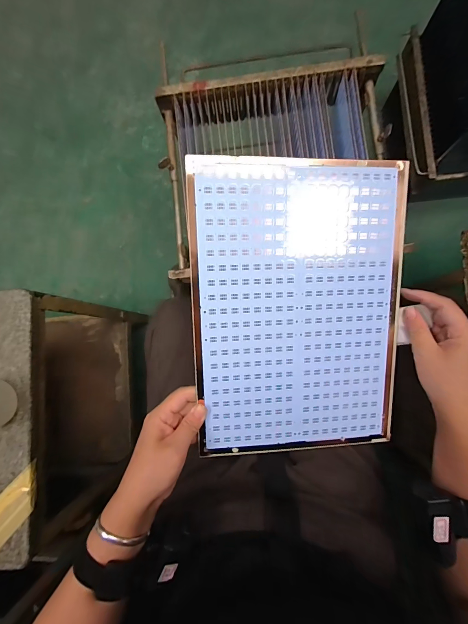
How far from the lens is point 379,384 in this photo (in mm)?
341

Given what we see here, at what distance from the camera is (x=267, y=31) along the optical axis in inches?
40.98

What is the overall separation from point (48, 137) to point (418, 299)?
128.0cm

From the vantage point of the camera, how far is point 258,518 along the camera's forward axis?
341mm

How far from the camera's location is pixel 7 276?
3.288 ft

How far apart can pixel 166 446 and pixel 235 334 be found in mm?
131

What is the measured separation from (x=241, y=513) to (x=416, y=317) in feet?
1.00

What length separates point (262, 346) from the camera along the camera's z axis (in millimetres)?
316

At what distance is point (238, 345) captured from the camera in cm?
31.3

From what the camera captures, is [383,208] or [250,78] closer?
[383,208]

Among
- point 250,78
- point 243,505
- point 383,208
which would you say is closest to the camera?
point 383,208

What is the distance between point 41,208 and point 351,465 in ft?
3.86

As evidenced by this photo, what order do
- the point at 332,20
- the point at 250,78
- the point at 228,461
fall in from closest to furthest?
the point at 228,461 < the point at 250,78 < the point at 332,20

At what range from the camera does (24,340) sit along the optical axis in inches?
17.87

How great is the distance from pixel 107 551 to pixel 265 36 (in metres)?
1.45

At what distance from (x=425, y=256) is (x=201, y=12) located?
1.16 metres

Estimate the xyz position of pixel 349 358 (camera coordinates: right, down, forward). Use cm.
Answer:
(13.1, 5.2, 33.1)

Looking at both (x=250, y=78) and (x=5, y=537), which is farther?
(x=250, y=78)

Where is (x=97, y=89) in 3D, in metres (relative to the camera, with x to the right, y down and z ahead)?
(-0.487, -0.791, 1.042)

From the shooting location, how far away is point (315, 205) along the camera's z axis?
30.2 cm

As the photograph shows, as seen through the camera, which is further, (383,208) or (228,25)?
(228,25)

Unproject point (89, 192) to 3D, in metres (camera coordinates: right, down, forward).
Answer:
(-0.493, -0.407, 0.998)

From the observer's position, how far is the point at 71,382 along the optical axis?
2.749 feet
